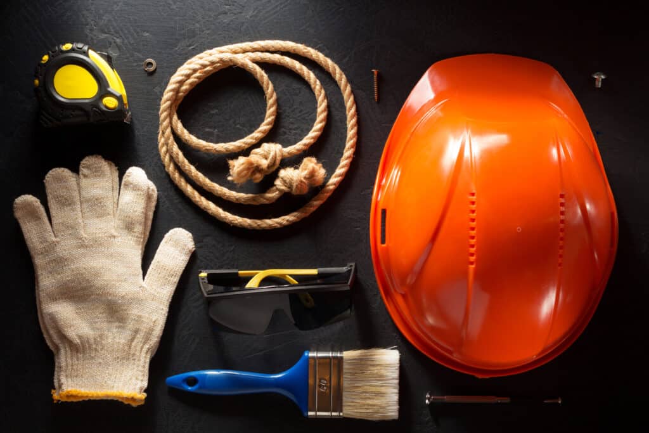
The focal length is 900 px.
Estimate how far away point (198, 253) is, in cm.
86.4
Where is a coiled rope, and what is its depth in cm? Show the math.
Location: (265, 151)
Opposite edges: (160, 110), (352, 157)
Apparent span = √((352 - 160)² + (157 - 110)²) = 198 px
Physical span ≈ 18.7 cm
Depth = focal length · physical span / apparent span = 900 · 18.7 / 198 = 85.0 cm
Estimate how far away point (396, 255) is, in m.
0.786
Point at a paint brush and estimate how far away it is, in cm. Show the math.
Location: (317, 383)
Opposite edges: (167, 381), (398, 383)
Apparent span = √((398 - 167)² + (383 - 381)²) = 231 px
Physical span ≈ 21.4 cm
Depth = focal length · physical span / apparent span = 900 · 21.4 / 231 = 83.4 cm
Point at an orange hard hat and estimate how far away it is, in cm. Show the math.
Location: (492, 215)
Opposite edges: (489, 54), (494, 374)
Apparent span = √((494 - 489)² + (374 - 54)²) = 320 px
Physical span ≈ 27.1 cm
Depth = focal length · physical span / apparent span = 900 · 27.1 / 320 = 76.2 cm
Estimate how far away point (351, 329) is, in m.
0.856
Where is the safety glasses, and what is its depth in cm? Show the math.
Location: (276, 297)
Opposite edges: (208, 300), (350, 295)
Apparent span = √((350 - 208)² + (300 - 295)²) = 142 px
Physical span ≈ 12.9 cm
Depth = focal length · physical span / apparent span = 900 · 12.9 / 142 = 81.8 cm
